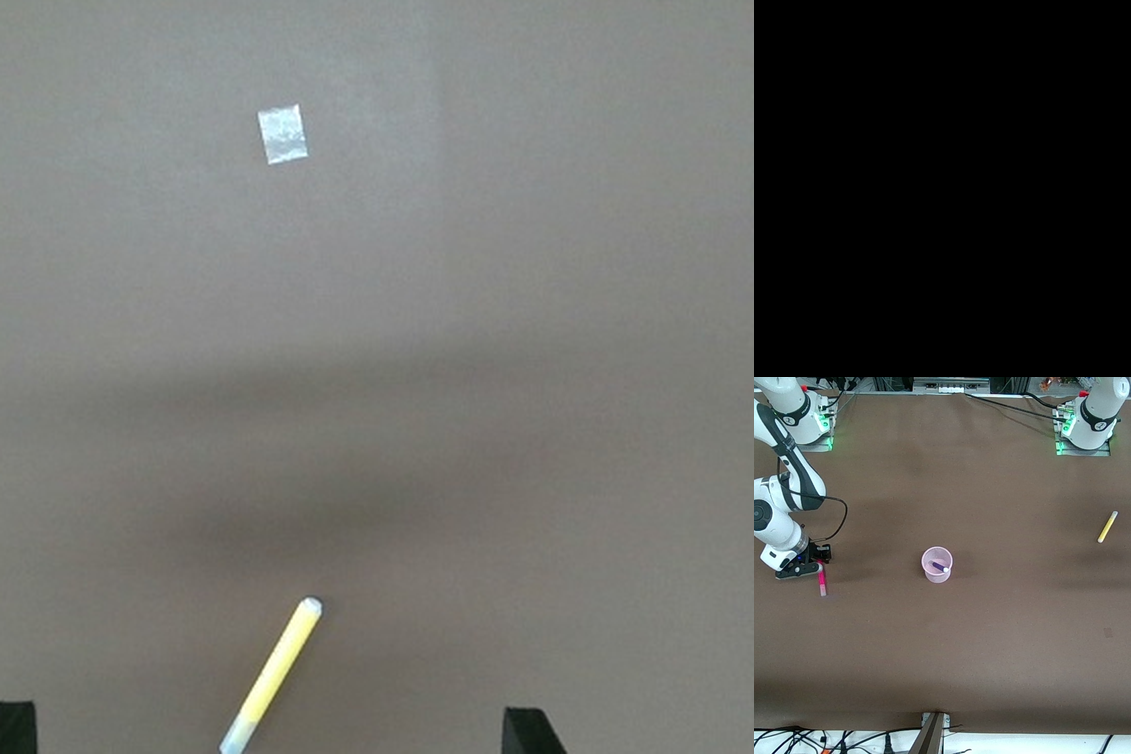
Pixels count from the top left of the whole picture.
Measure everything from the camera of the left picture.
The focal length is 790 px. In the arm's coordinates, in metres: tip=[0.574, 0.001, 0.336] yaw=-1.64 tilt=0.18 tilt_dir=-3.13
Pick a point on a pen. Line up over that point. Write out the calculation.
Pen: pixel (271, 679)
Spot straight below the gripper: (295, 380)
Gap right in the image ≈ -0.021 m
Gap up in the image ≈ -0.204 m
Image right, in the arm's axes = (cos(yaw), sin(yaw)) = (cos(-1.64), sin(-1.64)) = (-0.069, -0.998)
Image up, in the arm's axes = (-sin(yaw), cos(yaw)) = (0.998, -0.069)
Move = gap right × image right + gap up × image up = -0.021 × (-0.069, -0.998) + (-0.204) × (0.998, -0.069) = (-0.202, 0.035) m
Goal = tip + move = (0.574, 0.001) + (-0.202, 0.035) = (0.372, 0.036) m
Length of the move = √((-0.202)² + 0.035²) = 0.205 m
Lined up to begin with (within 0.02 m)? 0.205 ≥ 0.02, so no
